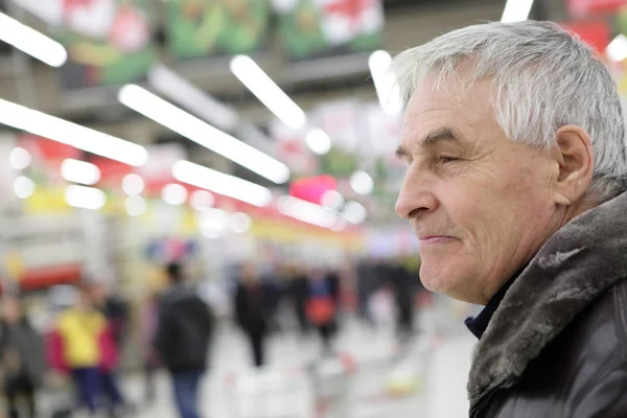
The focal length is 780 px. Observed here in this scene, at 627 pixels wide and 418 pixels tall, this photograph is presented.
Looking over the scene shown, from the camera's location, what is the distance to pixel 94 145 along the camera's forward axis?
13625 mm

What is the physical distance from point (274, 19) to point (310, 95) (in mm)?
8884

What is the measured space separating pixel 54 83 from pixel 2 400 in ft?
19.2

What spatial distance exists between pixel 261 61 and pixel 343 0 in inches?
40.4

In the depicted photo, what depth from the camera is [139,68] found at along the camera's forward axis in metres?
7.23

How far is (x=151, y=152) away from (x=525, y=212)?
1496cm

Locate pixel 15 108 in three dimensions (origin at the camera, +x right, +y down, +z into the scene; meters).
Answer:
(-3.92, -1.32, 10.30)

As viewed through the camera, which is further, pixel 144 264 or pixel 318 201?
pixel 144 264

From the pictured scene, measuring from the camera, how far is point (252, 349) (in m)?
10.8

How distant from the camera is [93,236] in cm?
2116

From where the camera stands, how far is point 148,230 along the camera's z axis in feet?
72.0

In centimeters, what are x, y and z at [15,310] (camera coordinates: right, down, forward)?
(-305, 104, 802)

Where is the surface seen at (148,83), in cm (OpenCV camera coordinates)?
(-159, -121, 755)

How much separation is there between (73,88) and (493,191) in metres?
7.07

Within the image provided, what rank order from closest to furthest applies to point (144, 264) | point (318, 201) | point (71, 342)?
point (71, 342) → point (318, 201) → point (144, 264)

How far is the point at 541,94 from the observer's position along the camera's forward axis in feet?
3.87

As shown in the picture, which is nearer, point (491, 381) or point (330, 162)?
point (491, 381)

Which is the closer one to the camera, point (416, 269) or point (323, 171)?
point (323, 171)

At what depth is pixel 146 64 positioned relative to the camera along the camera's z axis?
726 cm

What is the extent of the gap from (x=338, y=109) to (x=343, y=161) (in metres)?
1.50

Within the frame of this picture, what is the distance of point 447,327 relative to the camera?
17.0 m

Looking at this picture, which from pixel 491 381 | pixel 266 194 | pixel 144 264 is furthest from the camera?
pixel 266 194

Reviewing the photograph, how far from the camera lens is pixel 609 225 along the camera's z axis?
1053 millimetres
